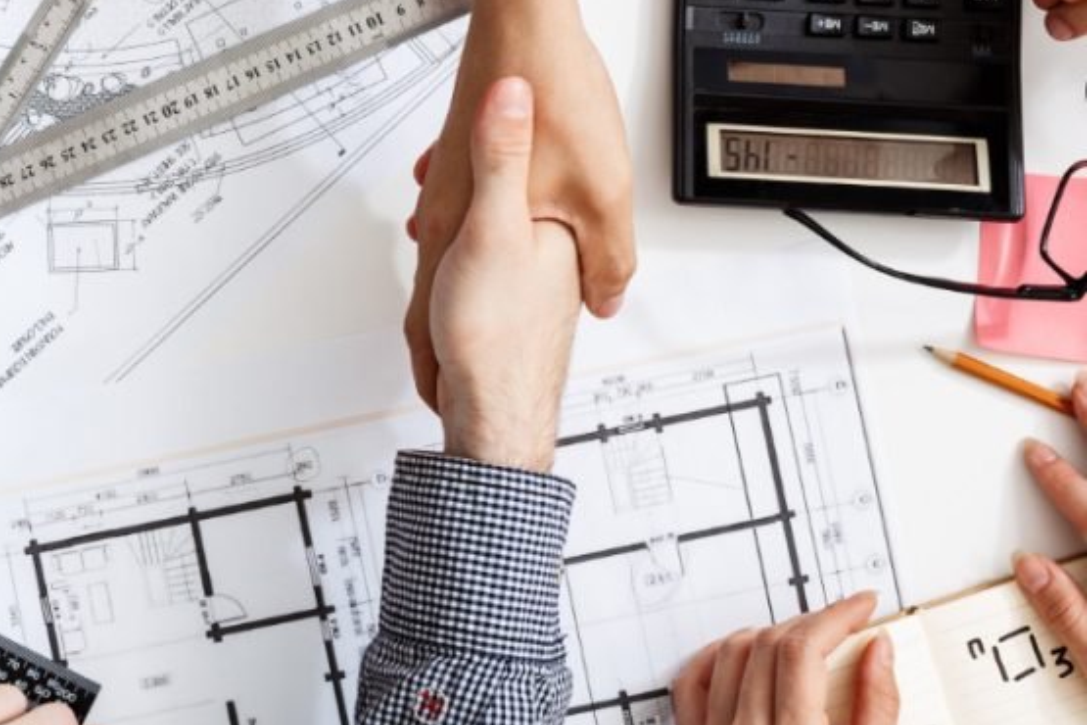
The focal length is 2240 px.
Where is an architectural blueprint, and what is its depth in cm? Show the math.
Location: (294, 622)
Opposite edges: (106, 708), (874, 481)
Size in pixels = √((874 - 106)² + (708 - 481)²) = 801 px
Actual size ≈ 35.5 cm
Distance from the camera = focal length × actual size / size in pixels = 2240 × 35.5 / 801 = 99.3 cm
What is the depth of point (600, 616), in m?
0.992
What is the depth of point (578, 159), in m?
0.946
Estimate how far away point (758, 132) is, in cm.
99.3
